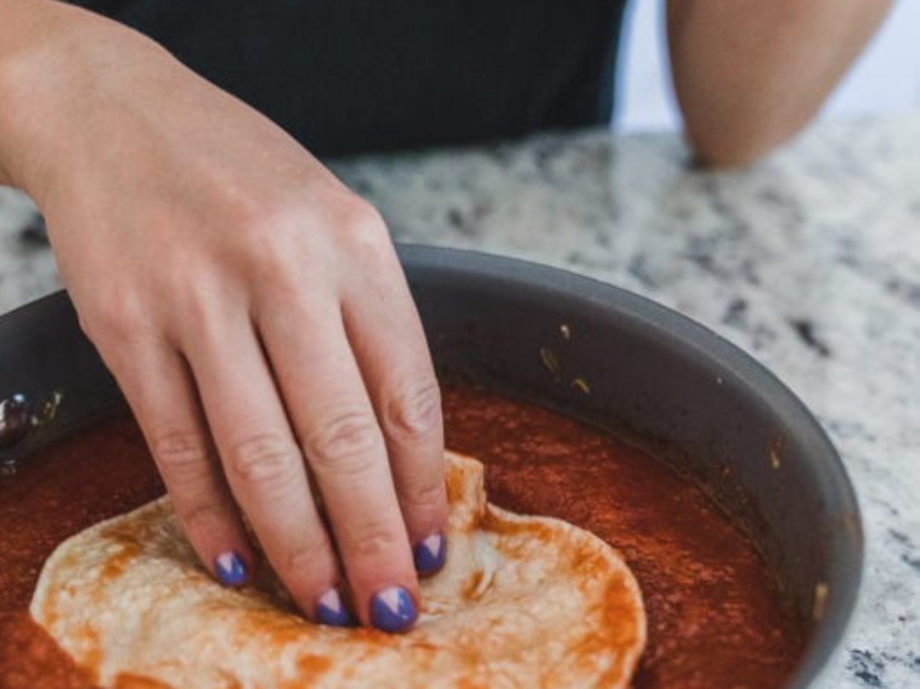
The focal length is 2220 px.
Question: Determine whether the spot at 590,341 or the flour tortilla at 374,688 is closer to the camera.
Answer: the flour tortilla at 374,688

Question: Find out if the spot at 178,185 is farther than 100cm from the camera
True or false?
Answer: false

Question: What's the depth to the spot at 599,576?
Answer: 59.9cm

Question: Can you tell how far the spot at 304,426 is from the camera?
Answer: 56.8cm

